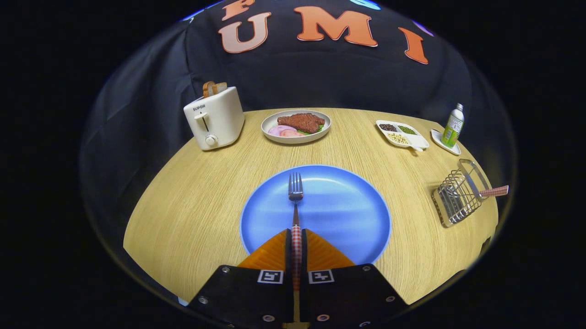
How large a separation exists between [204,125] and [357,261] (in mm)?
446

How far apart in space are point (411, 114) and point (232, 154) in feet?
2.804

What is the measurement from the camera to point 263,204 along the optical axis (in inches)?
8.75

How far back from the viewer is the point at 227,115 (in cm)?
33.8

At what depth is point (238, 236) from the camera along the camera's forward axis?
0.194m

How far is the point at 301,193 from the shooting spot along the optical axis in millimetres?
213

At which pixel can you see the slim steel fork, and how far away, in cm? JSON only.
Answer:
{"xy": [295, 194], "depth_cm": 21.3}

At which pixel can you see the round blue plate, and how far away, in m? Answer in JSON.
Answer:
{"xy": [348, 214], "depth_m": 0.204}

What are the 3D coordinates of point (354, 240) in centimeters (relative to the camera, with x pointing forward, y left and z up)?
(17.1, -7.7, -10.7)

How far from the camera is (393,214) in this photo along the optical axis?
0.196 m

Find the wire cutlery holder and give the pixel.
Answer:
(458, 194)

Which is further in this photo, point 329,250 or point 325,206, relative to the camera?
point 325,206

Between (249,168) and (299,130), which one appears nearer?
(249,168)

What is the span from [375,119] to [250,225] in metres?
0.549

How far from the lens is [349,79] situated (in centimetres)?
51.6

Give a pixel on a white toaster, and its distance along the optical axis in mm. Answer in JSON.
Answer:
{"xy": [215, 119], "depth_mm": 317}

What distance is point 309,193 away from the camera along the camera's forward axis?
241 millimetres

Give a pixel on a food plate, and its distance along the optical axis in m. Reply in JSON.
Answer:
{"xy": [296, 127], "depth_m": 0.410}

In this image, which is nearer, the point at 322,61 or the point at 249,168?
the point at 249,168

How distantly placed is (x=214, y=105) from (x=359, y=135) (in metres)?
0.394

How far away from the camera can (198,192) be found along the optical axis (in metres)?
0.269

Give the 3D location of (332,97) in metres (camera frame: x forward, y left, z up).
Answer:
(0.605, -0.167, 0.390)
